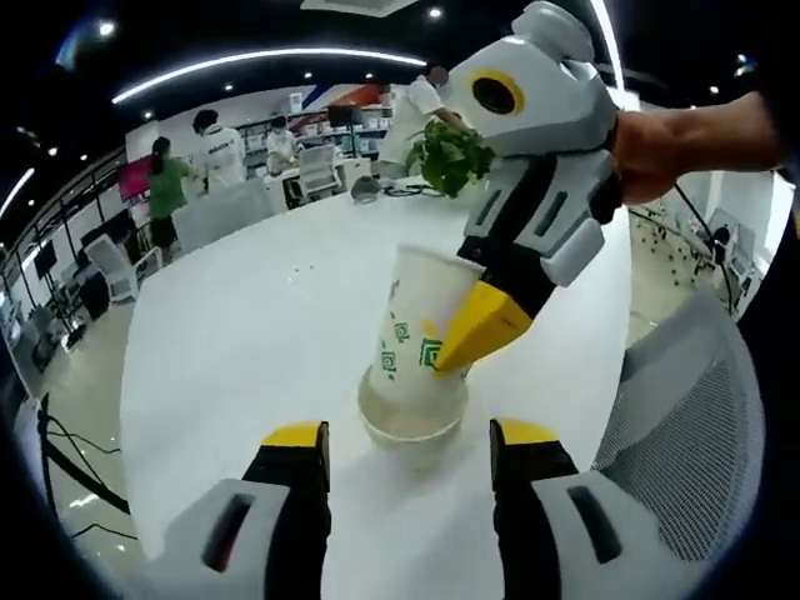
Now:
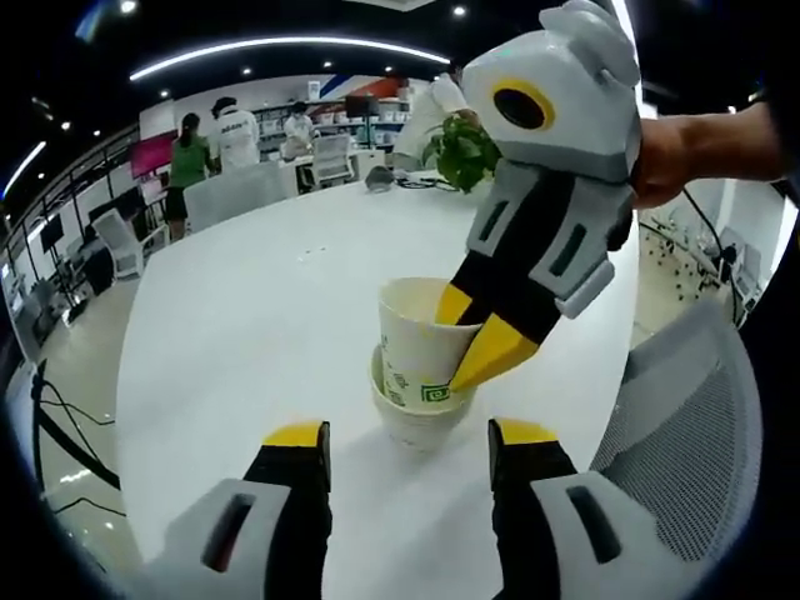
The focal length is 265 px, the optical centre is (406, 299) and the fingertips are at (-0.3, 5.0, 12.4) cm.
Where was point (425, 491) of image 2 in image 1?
[426, 506]
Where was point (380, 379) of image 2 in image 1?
[369, 405]
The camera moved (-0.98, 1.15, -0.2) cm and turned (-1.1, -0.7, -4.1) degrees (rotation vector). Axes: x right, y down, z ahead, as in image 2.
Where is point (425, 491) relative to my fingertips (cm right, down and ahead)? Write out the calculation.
Same point in image 1: (426, 506)
Lens distortion: too large to triangulate
Estimated depth ≈ 18.9 cm
Right of the camera ≈ 1.7 cm
Down from the camera ≈ 17.1 cm
Offset = (right, down, depth) - fingertips = (1.7, 17.1, 18.9) - (-0.3, 5.0, 12.4) = (2.0, 12.1, 6.5) cm
Would the fingertips close on that exact spot? no
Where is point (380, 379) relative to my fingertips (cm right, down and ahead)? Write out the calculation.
Same point in image 1: (369, 405)
Lens distortion: too large to triangulate
Estimated depth ≈ 17.7 cm
Right of the camera ≈ -1.8 cm
Down from the camera ≈ 5.6 cm
Offset = (right, down, depth) - fingertips = (-1.8, 5.6, 17.7) - (-0.3, 5.0, 12.4) = (-1.5, 0.6, 5.3) cm
Would the fingertips close on that exact spot? no
